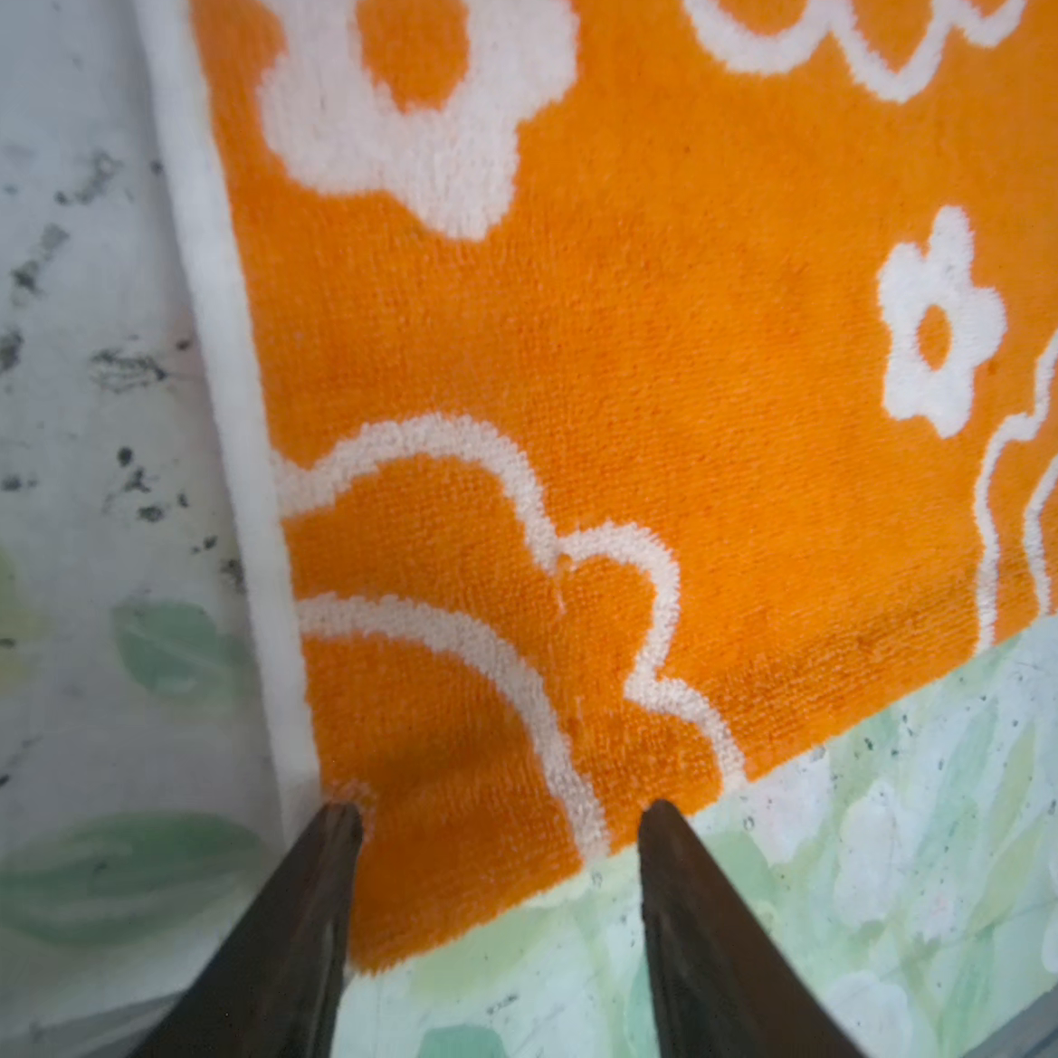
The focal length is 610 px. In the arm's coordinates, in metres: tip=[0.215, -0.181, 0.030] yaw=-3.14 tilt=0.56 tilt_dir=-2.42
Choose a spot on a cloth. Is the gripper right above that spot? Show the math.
Cloth: at (657, 268)
Where the gripper would land: (457, 793)
Gap right in the image ≈ 0.037 m
Gap up in the image ≈ 0.087 m
Image right, in the arm's axes = (cos(yaw), sin(yaw)) = (cos(-3.14), sin(-3.14)) = (-1.000, -0.002)
Image up, in the arm's axes = (-sin(yaw), cos(yaw)) = (0.002, -1.000)
Move = gap right × image right + gap up × image up = 0.037 × (-1.000, -0.002) + 0.087 × (0.002, -1.000) = (-0.037, -0.087) m
New position = tip + move = (0.215, -0.181) + (-0.037, -0.087) = (0.178, -0.268) m
Length of the move = √((-0.037)² + (-0.087)²) = 0.095 m
Lined up (within 0.02 m)? 0.095 ≥ 0.02, so no
